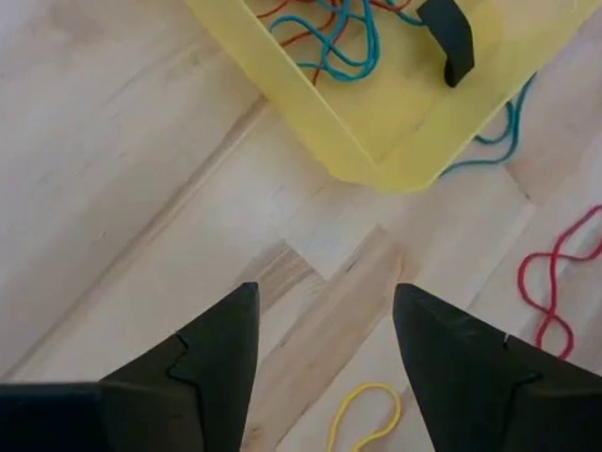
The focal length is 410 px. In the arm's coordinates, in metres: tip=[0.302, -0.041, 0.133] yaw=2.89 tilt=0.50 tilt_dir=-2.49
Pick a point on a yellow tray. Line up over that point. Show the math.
Yellow tray: at (386, 126)
Spot straight below the gripper: (237, 272)
Gap right in the image ≈ 0.092 m
Gap up in the image ≈ 0.089 m
Image right, in the arm's axes = (cos(yaw), sin(yaw)) = (cos(2.89), sin(2.89)) = (-0.969, 0.249)
Image up, in the arm's axes = (-sin(yaw), cos(yaw)) = (-0.249, -0.969)
Move = gap right × image right + gap up × image up = 0.092 × (-0.969, 0.249) + 0.089 × (-0.249, -0.969) = (-0.111, -0.063) m
New position = tip + move = (0.302, -0.041) + (-0.111, -0.063) = (0.191, -0.104) m
Length of the move = √((-0.111)² + (-0.063)²) = 0.128 m
Lined up already (within 0.02 m)? 0.128 ≥ 0.02, so no
